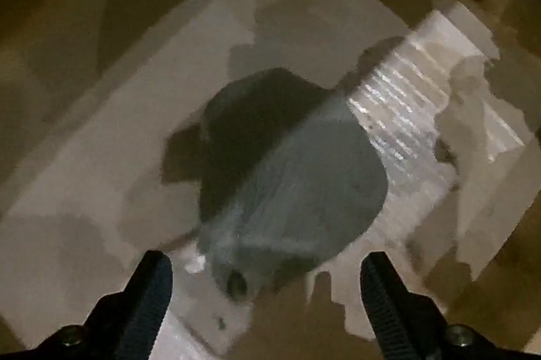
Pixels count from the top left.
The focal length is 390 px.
Operator: Planning a pinch grasp on the grey garment located at (294,179): how wide is it, in millimeters? Return JSON.
Robot: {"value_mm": 87}
